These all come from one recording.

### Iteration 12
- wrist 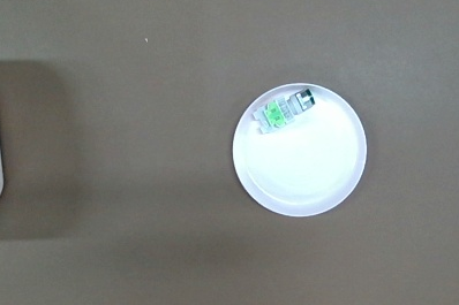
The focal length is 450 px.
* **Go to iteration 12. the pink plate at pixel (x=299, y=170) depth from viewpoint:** 0.635 meters

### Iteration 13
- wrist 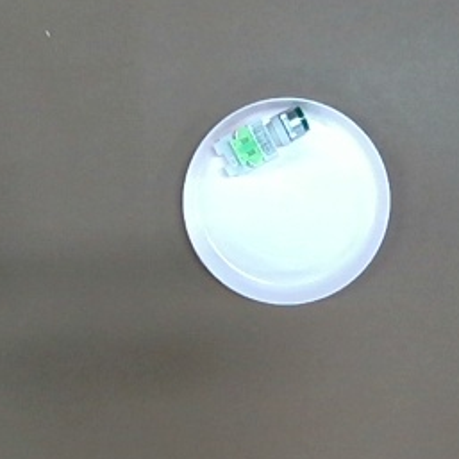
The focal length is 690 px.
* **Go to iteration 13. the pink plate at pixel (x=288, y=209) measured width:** 0.186 meters
